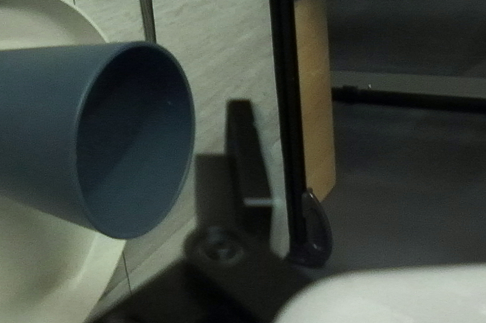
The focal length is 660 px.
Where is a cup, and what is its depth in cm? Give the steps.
Position in the image: (9, 127)
Edge pixels: (15, 200), (72, 45)
Apparent span = √((72 - 15)² + (200 - 45)²) = 165 px
Actual span ≈ 7.5 cm
Distance = focal length × actual span / apparent span = 660 × 7.5 / 165 = 30.0 cm
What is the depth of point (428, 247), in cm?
78.4
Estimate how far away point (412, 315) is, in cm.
7.9
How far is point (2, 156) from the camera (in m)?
0.290
